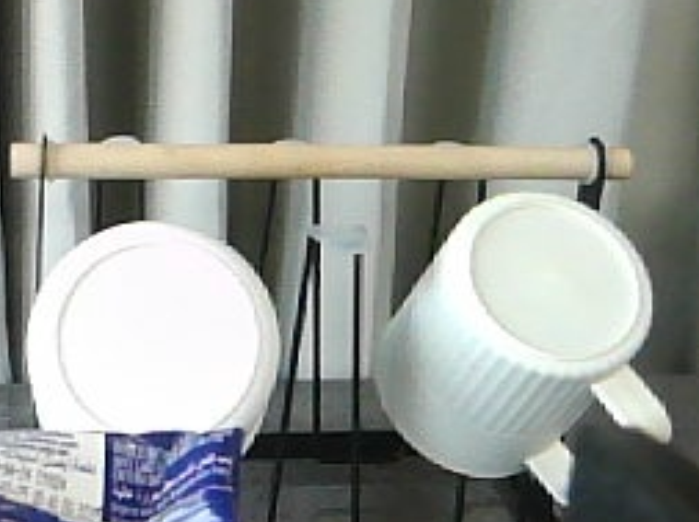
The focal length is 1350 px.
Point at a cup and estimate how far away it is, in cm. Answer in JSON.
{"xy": [520, 327], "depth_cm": 47.4}
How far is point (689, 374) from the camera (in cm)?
77.3
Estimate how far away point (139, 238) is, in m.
0.465
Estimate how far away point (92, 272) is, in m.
0.462
